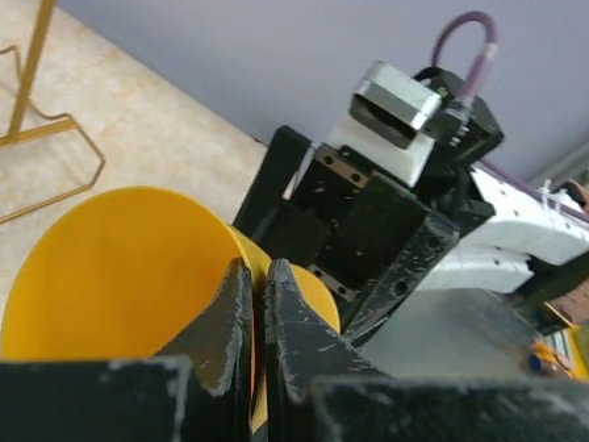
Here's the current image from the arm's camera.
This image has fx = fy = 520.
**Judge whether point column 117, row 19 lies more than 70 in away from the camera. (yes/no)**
no

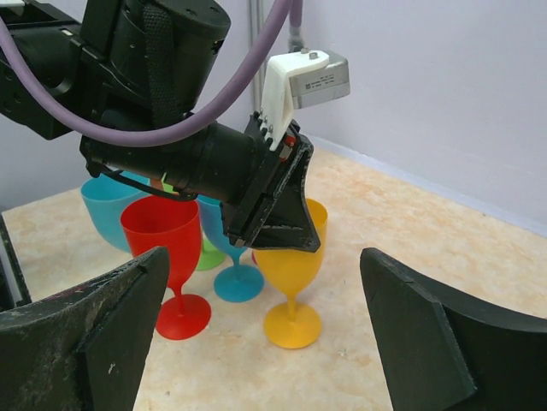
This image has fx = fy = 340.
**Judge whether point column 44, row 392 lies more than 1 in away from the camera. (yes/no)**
yes

